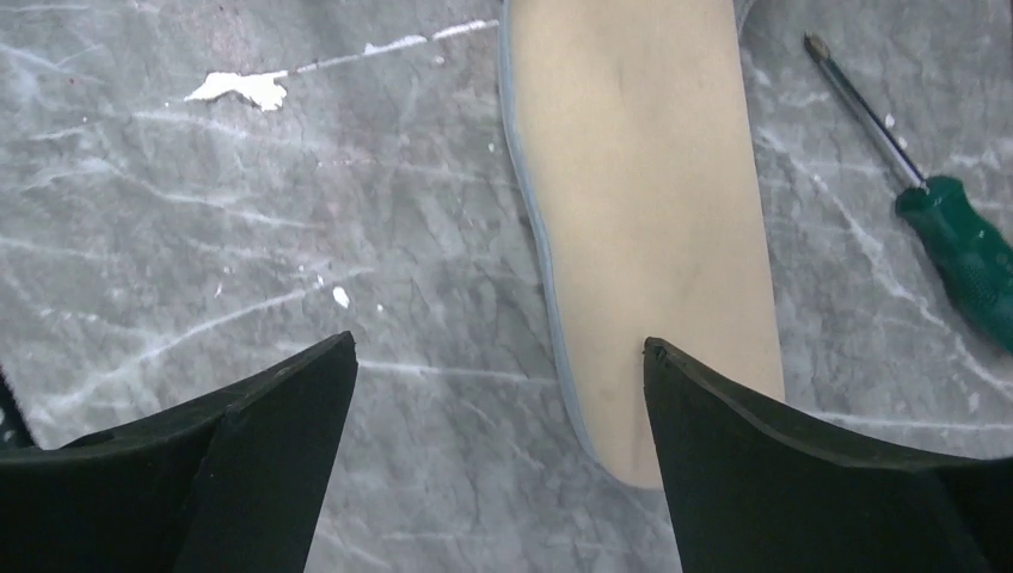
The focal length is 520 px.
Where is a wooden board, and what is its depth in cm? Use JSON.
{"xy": [631, 125], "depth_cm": 15.2}
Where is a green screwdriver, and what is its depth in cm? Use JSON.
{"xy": [969, 251], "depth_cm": 19.6}
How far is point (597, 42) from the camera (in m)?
0.149
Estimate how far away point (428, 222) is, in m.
0.200
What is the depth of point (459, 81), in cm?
19.1
